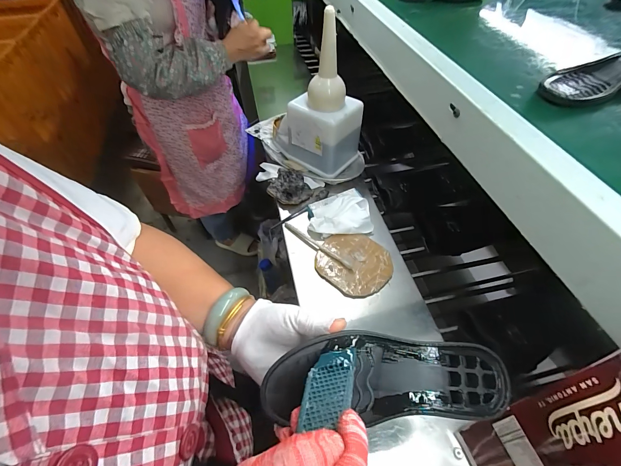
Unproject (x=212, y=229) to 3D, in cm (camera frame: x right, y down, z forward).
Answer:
(-43.0, -1.5, 131.3)

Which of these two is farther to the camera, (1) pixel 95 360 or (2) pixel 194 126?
(2) pixel 194 126

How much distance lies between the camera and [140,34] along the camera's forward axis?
26.10 inches

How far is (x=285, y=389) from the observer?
0.264m

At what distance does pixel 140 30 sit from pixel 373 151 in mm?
652

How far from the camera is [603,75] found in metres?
0.442

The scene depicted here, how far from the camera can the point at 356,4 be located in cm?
71.1

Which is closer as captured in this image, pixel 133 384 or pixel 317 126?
pixel 133 384

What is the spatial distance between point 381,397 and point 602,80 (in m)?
0.538

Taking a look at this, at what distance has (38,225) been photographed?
8.03 inches

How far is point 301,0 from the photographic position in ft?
4.204

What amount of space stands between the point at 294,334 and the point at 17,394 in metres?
0.197

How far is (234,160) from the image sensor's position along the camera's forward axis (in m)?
1.132

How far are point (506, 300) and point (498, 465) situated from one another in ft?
1.038

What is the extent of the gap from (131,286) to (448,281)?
0.868m

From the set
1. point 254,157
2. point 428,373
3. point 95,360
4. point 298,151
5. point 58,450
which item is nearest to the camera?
point 58,450

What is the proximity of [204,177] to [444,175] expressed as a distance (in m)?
0.772

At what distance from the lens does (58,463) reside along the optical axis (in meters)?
0.170

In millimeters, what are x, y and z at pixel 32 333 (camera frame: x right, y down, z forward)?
(-167, 60, 180)

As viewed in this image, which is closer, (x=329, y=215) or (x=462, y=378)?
(x=462, y=378)

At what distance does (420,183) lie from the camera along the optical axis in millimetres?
769

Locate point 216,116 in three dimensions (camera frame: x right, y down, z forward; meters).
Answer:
(-0.311, -0.383, 0.990)

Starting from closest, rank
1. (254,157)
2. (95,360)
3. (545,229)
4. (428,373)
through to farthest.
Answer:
(95,360) < (428,373) < (545,229) < (254,157)
